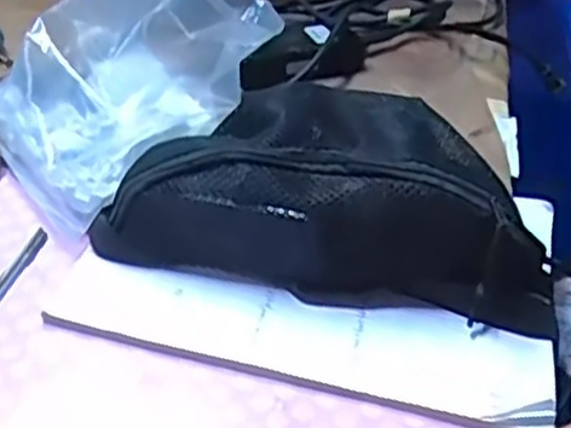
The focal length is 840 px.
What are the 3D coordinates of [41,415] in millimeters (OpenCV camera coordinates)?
(-130, 108, 450)

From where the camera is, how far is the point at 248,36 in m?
0.590

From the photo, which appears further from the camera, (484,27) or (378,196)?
(484,27)

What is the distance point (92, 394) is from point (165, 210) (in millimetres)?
123

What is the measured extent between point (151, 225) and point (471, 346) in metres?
0.210

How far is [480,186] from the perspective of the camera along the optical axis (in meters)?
0.511

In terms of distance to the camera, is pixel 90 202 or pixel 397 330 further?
pixel 90 202

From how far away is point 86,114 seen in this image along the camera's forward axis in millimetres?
682

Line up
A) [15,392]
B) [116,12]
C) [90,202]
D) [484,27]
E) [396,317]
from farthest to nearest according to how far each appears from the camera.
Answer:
[484,27]
[116,12]
[90,202]
[396,317]
[15,392]

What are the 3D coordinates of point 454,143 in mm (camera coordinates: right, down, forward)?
(108, -45, 540)

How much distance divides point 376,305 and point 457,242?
0.067m

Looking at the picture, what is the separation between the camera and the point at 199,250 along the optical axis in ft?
1.756

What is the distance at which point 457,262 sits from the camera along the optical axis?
0.495 meters

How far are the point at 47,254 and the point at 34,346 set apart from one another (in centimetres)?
8.8

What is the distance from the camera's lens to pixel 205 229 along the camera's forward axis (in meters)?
0.525

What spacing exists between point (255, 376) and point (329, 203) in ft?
0.360

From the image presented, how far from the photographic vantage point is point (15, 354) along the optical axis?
48.2 cm

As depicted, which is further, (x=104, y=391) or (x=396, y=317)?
(x=396, y=317)

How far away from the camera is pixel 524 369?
0.507 m

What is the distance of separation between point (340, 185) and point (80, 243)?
0.182 meters

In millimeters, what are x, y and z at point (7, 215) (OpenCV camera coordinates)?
(-197, 1, 594)

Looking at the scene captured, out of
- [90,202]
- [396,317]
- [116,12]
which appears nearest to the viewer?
[396,317]

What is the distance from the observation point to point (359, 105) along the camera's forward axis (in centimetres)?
58.3
